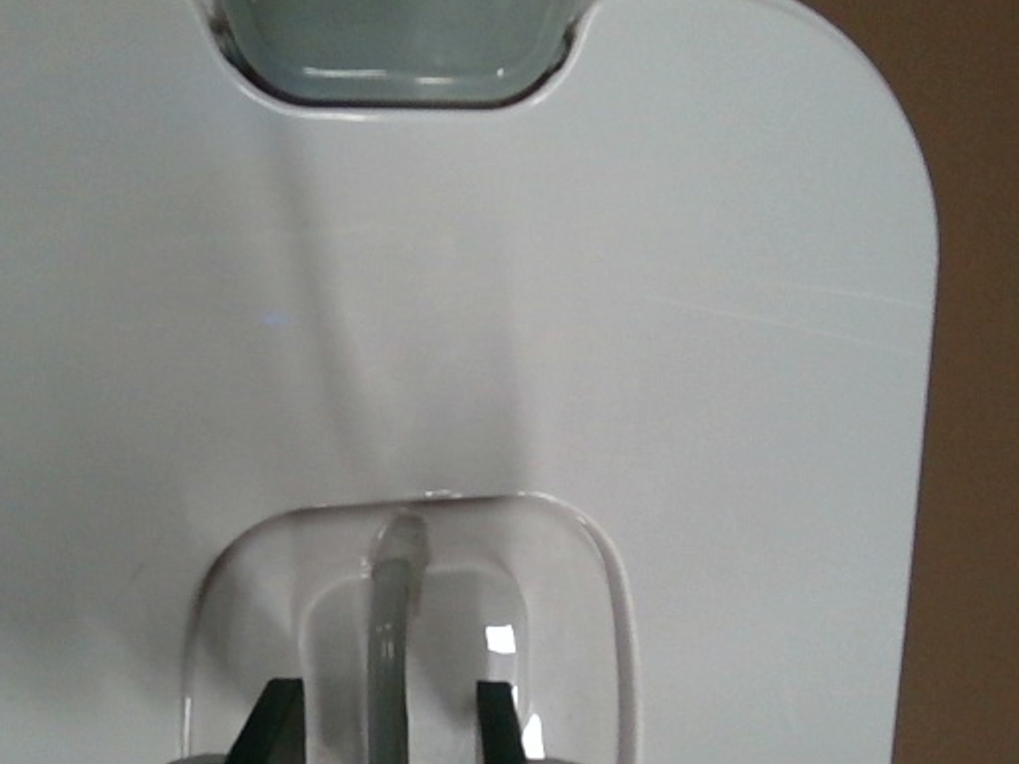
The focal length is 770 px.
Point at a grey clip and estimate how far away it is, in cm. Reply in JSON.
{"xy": [391, 36], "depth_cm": 20.4}
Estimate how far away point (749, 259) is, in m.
0.233
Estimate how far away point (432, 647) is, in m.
0.229
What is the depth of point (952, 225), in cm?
26.0
